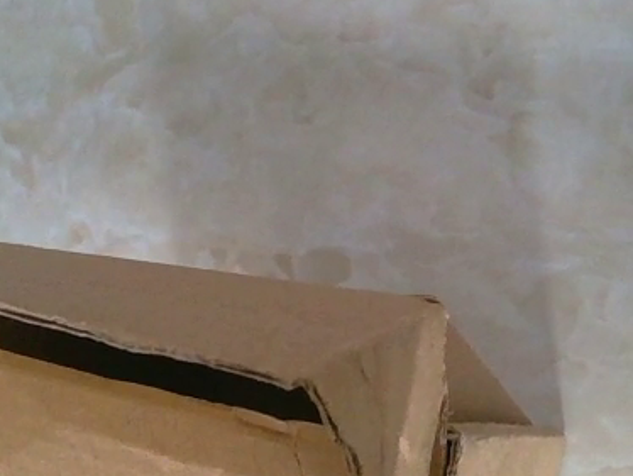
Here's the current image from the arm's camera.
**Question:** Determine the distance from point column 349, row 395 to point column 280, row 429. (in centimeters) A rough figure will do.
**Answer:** 4

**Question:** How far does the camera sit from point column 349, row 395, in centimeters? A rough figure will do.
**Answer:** 8

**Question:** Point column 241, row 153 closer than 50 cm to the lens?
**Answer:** Yes.

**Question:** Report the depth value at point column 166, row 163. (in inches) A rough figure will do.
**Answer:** 14

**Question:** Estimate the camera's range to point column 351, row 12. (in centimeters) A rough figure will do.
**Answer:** 33

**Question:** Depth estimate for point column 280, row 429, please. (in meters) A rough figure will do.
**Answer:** 0.12

